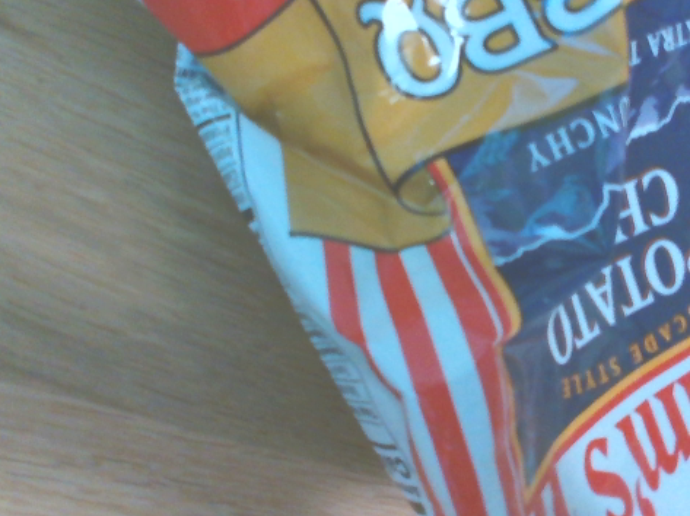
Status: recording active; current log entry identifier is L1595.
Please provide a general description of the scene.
A crinkled, glossy bag of potato chips lies on a wood-grained surface, with its printed text appearing upside down. The packaging combines dark blue, golden brown, red and white, and it extends beyond the edges of the image. The wood-grained surface occupies the left side of the view.
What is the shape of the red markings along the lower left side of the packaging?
Long, slightly curved stripes
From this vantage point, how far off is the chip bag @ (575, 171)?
132 mm
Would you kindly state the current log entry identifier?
The current log entry identifier is L1595.
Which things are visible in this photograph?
A bag of potato chips and a wood-grained surface are visible.
